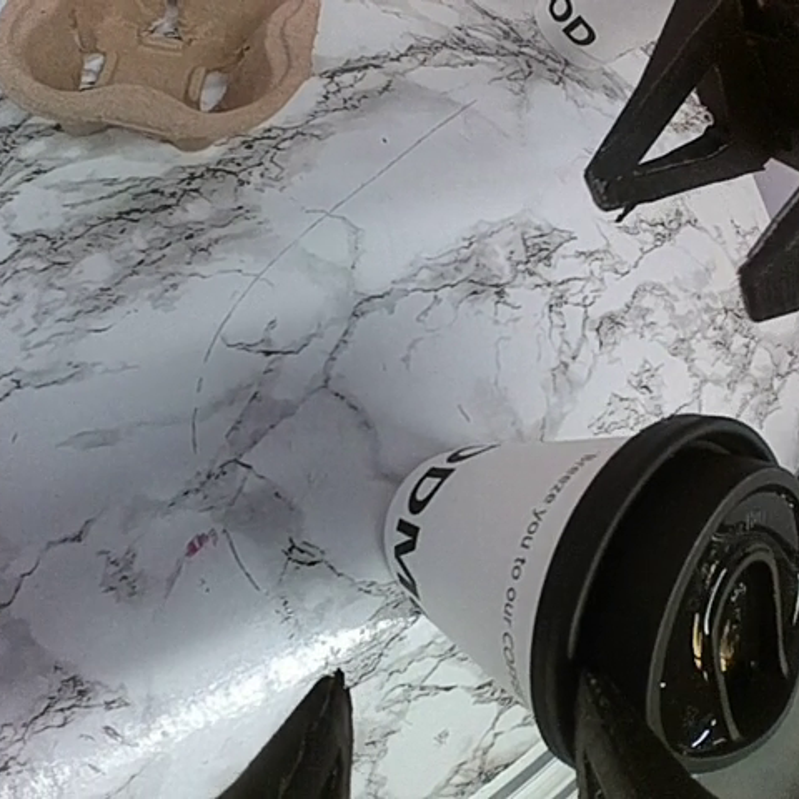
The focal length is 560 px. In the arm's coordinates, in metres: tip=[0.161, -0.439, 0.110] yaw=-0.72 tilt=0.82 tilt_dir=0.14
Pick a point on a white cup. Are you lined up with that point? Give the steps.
White cup: at (593, 32)
Where the gripper would land if it went straight down: (294, 612)
Error right in the picture ≈ 0.148 m
Error up in the picture ≈ 0.303 m
Picture right, in the arm's axes = (cos(yaw), sin(yaw)) = (cos(-0.72), sin(-0.72)) = (0.752, -0.659)
Picture up, in the arm's axes = (-sin(yaw), cos(yaw)) = (0.659, 0.752)
Move = error right × picture right + error up × picture up = 0.148 × (0.752, -0.659) + 0.303 × (0.659, 0.752) = (0.311, 0.130) m
Goal = tip + move = (0.161, -0.439) + (0.311, 0.130) = (0.472, -0.309) m
Distance to move = √(0.311² + 0.130²) = 0.337 m
Lined up (within 0.02 m)? 0.337 ≥ 0.02, so no
